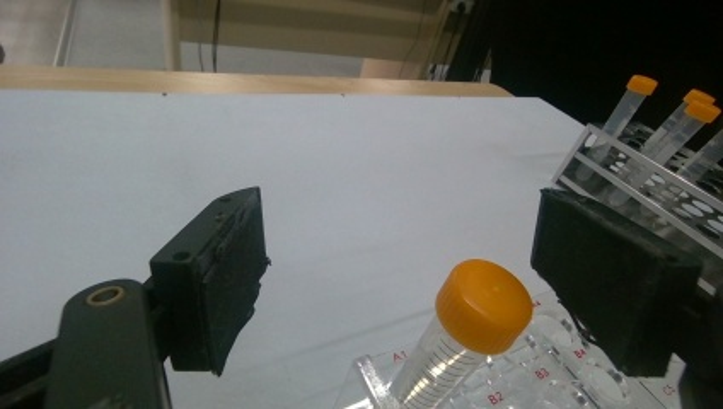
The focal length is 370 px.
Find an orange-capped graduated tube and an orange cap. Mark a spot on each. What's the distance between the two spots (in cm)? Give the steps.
Orange-capped graduated tube: at (478, 324), depth ≈ 8.3 cm
Orange cap: at (483, 297), depth ≈ 8.5 cm
Offset across the image ≈ 0.6 cm
Depth offset = 8.5 - 8.3 = 0.2 cm
Distance = sqrt(offset across the image^2 + depth offset^2) = sqrt(0.6^2 + 0.2^2) = 0.6 cm
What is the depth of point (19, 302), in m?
0.178
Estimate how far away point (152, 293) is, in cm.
6.3
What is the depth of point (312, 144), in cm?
35.7
